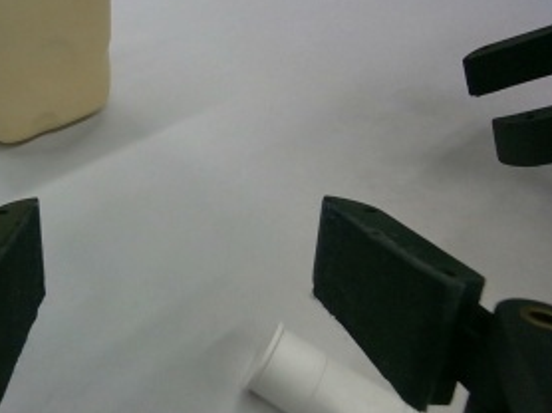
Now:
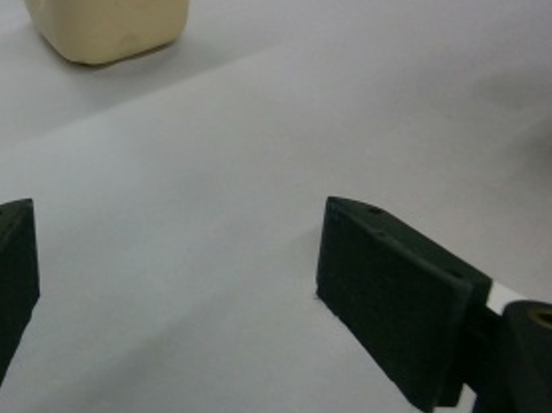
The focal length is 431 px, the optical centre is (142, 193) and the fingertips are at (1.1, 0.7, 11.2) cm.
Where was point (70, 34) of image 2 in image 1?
out of view
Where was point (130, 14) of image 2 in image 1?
[43, 94]
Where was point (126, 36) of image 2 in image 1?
[42, 114]
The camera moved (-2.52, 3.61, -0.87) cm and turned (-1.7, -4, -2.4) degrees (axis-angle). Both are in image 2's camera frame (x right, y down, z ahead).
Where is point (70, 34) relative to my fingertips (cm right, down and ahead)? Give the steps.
Same point in image 1: out of view, so can't triangulate
Estimated depth ≈ 22.6 cm
Right of the camera = (x - centre x) × depth / focal length = (70 - 142) × 22.6 / 431 = -3.8 cm
Down from the camera = (y - centre y) × depth / focal length = (34 - 193) × 22.6 / 431 = -8.3 cm
Offset = (right, down, depth) - fingertips = (-3.8, -8.3, 22.6) - (1.1, 0.7, 11.2) = (-4.9, -9.0, 11.4) cm
If I closed now, would that point be between the fingertips? no
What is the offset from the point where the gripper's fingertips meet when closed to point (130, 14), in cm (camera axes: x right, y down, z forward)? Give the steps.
Same point in image 1: (43, 94)
Lens distortion: small
Without the rotation = (43, 94) rotated by (1.7, 4, 2.4) degrees = (78, 78)
Shift in y = 78 - 14 = 64 px
Pixels from centre = 78 - 193 = -115 px
Depth = (focal length × move down - pixels from centre × move ahead) / shift = (431 × 3.61 - (-115) × (-0.87)) / 64 = (1555.91 - 100.05) / 64 = 1455.86 / 64 = 22.7 cm
Right of the camera = (x - centre x) × depth / focal length = (130 - 142) × 22.7 / 431 = -0.6 cm
Down from the camera = (y - centre y) × depth / focal length = (14 - 193) × 22.7 / 431 = -9.4 cm
Offset = (right, down, depth) - fingertips = (-0.6, -9.4, 22.7) - (1.1, 0.7, 11.2) = (-1.7, -10.1, 11.5) cm
If I closed now, would that point be between the fingertips? no
